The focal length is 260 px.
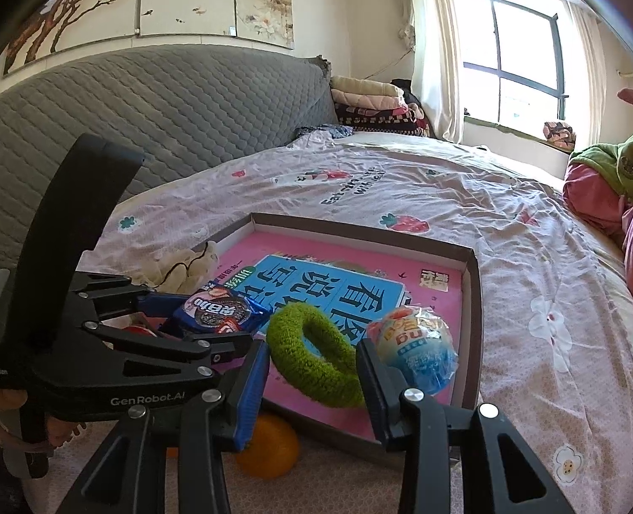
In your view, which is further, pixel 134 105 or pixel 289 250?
pixel 134 105

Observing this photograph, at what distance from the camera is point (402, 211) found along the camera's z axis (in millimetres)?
410

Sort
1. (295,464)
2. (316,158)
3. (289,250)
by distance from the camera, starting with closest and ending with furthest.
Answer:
(295,464), (289,250), (316,158)

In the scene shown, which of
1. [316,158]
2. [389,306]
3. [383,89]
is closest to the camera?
[389,306]

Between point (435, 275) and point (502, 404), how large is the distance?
154 mm

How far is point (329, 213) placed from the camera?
0.418m

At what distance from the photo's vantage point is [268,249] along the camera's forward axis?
1.080 feet

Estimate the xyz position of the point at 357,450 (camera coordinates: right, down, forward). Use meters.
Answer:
(0.022, 0.100, 0.106)

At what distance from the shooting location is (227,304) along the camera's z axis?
6.98 inches

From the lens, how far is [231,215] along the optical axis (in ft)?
1.355

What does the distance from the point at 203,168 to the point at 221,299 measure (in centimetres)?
83.9

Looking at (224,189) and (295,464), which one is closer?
(295,464)

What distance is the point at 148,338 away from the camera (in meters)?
0.102

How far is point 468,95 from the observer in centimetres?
224.6

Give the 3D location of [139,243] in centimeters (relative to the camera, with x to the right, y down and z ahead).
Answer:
(-29.7, -2.9, 36.1)

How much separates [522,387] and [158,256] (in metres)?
0.436

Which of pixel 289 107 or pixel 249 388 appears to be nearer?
pixel 249 388

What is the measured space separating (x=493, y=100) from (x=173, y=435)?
11.779 feet

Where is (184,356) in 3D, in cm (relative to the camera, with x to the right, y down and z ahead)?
(-6.5, 4.8, 10.8)

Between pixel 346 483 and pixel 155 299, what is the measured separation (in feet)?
0.570

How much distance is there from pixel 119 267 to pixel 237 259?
20.7 centimetres

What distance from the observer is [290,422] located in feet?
0.392

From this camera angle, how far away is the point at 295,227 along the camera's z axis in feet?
1.136
